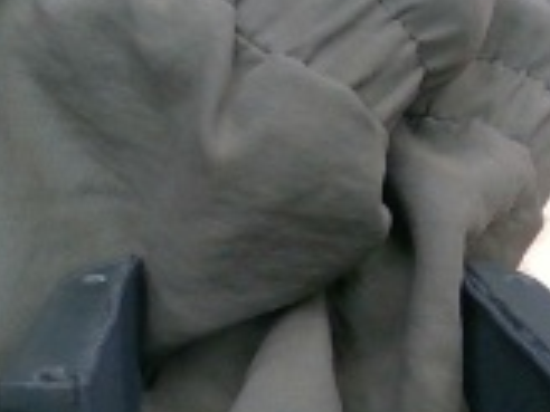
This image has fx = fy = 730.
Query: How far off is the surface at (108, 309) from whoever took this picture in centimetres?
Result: 8.3 centimetres
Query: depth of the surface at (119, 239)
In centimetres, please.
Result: 10.7 centimetres
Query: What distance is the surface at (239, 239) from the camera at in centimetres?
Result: 9.6 centimetres
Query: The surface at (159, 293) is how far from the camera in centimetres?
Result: 9.8 centimetres
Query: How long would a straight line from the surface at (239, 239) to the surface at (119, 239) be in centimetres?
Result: 2.2 centimetres
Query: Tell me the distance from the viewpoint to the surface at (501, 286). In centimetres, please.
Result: 9.1 centimetres
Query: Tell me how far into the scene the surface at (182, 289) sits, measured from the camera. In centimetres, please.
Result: 9.8 centimetres
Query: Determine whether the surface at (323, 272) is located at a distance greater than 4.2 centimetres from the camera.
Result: yes
